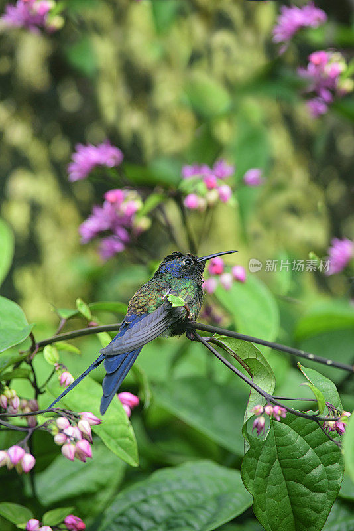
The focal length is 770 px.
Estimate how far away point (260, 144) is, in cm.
87.2
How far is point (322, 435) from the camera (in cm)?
40.7
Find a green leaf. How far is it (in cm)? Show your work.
Position in the image: (211, 409)
Edge pixels: (159, 383), (241, 427)
Apparent size = sqrt((241 - 159)^2 + (427 - 383)^2) = 93 px
Physical size ≈ 7.5 cm
Distance = focal length * physical size / apparent size = 770 * 7.5 / 93 = 62.1 cm
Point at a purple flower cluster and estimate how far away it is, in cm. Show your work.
Position in the image: (115, 222)
Edge pixels: (85, 243), (138, 194)
Apparent size = sqrt((138 - 85)^2 + (243 - 194)^2) = 72 px
Physical size ≈ 6.0 cm
Distance = focal length * physical size / apparent size = 770 * 6.0 / 72 = 64.2 cm
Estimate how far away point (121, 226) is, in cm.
64.0
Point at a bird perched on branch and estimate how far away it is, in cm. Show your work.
Position in the image: (151, 317)
Edge pixels: (52, 406), (224, 251)
Apparent size = sqrt((224 - 52)^2 + (406 - 251)^2) = 232 px
Physical size ≈ 11.8 cm
Distance = focal length * physical size / apparent size = 770 * 11.8 / 232 = 39.2 cm
